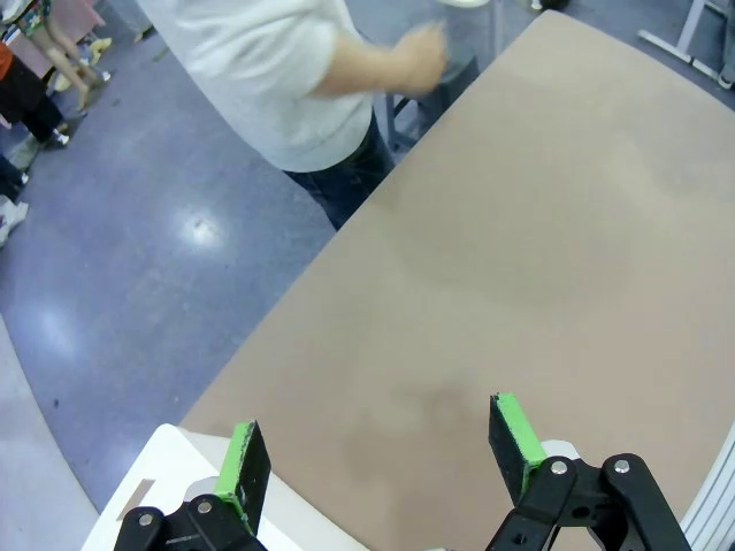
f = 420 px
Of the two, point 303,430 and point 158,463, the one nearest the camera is point 158,463.
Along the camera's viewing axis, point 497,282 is 1.6 feet out.
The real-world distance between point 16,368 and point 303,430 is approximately 8.1 feet.
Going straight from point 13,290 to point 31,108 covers 4.1 feet.
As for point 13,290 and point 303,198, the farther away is point 13,290.
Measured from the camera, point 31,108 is 6.8 feet away.
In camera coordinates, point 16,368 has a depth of 6.0 feet.
